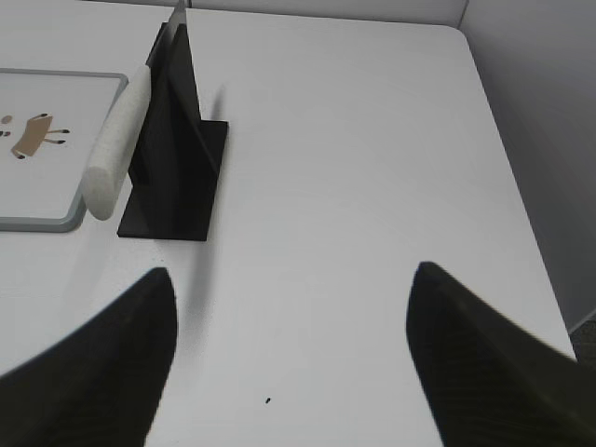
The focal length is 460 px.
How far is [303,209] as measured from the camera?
43.9 centimetres

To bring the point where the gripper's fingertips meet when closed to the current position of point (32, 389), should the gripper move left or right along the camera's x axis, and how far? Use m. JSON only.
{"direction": "left", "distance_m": 0.038}

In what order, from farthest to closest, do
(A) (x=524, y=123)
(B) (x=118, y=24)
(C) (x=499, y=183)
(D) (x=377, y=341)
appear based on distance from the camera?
(A) (x=524, y=123)
(B) (x=118, y=24)
(C) (x=499, y=183)
(D) (x=377, y=341)

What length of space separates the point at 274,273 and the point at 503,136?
48.8cm

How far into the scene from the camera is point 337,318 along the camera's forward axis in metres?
0.372

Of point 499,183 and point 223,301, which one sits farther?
point 499,183

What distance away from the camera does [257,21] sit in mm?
640

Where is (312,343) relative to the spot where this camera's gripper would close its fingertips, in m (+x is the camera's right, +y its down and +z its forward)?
(0.011, 0.081, 0.237)

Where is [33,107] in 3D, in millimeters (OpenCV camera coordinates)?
(-286, -107, 497)

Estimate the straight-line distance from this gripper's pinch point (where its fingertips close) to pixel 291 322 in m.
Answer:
0.256

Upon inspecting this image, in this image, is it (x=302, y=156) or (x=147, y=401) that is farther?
(x=302, y=156)

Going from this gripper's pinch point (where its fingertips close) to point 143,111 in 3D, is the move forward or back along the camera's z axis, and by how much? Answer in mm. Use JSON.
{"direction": "forward", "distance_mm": 195}

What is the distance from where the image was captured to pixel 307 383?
340 mm

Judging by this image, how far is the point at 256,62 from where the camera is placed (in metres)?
0.581

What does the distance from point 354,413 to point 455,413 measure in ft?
0.842

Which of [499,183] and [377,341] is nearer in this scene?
[377,341]

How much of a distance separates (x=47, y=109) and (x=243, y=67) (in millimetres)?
227

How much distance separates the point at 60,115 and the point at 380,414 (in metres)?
0.429

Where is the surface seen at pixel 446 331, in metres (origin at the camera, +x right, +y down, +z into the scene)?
(0.031, 0.026, 0.097)

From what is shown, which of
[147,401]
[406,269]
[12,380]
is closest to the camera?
[12,380]

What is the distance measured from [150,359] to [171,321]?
0.015m

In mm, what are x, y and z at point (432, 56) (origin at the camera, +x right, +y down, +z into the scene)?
(177, -200, 611)

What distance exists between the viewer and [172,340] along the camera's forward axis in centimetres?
11.4

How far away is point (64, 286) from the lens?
377 mm

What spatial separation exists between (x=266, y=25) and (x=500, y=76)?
0.344m

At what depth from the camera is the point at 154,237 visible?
1.337 ft

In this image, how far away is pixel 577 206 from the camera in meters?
0.639
